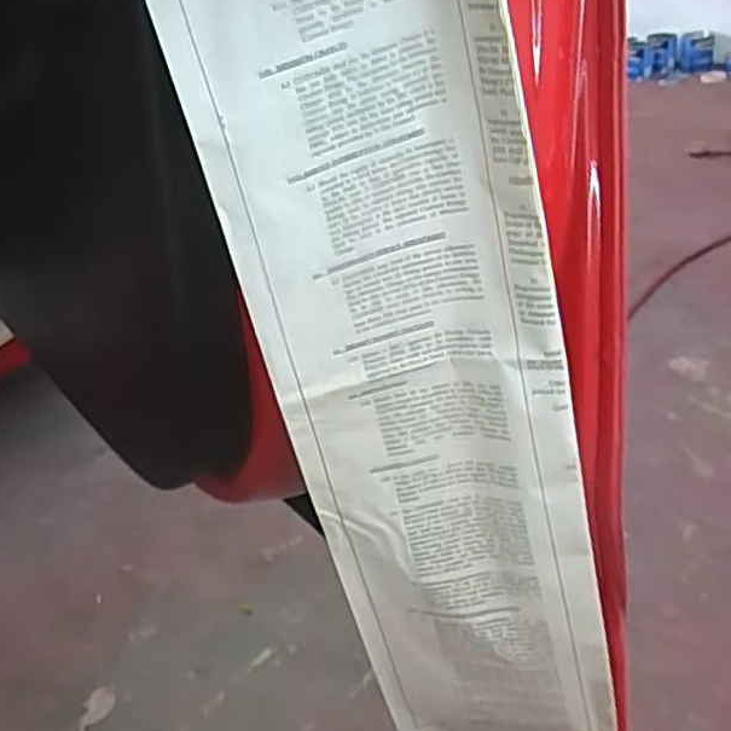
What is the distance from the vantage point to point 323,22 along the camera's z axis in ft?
0.854

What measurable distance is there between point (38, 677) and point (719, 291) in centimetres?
133.5

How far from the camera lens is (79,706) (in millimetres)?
912

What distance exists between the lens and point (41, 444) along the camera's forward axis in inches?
50.68

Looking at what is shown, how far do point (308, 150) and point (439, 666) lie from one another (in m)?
0.303

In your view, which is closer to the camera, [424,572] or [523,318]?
[523,318]

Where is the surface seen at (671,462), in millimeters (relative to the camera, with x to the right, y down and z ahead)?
(421, 125, 1171)

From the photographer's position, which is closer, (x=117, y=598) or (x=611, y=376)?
(x=611, y=376)

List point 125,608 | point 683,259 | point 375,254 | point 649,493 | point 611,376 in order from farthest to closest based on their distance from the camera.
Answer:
point 683,259 → point 649,493 → point 125,608 → point 611,376 → point 375,254

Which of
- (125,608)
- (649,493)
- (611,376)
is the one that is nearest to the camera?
(611,376)

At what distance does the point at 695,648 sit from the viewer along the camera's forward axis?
0.925 metres

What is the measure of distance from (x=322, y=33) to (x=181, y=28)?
49 millimetres

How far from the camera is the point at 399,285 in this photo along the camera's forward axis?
33.6cm

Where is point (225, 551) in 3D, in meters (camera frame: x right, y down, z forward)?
(-0.185, 0.235, 1.068)

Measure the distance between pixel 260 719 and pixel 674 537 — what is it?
542 mm

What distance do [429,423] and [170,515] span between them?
0.826m

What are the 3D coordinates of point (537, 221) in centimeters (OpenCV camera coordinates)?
(6.6, -5.7, 30.6)

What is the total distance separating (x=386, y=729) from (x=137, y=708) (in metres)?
0.268

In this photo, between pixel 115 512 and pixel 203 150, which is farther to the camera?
pixel 115 512

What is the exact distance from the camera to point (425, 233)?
0.324 metres

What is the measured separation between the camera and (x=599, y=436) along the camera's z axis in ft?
1.327

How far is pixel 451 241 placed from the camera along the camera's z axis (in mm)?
325

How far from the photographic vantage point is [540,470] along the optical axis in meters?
0.373
